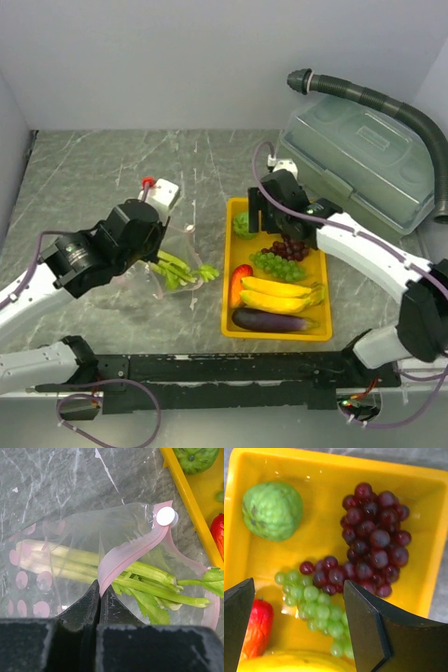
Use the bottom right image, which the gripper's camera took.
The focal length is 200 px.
(1) How far ahead of the fingertips, along the approach axis, is the yellow plastic tray near x=224, y=541?
Solution: 0.082 m
(2) How far to the left or right of where the gripper is pointing is the yellow plastic tray near x=224, y=541?
Solution: left: 0.089 m
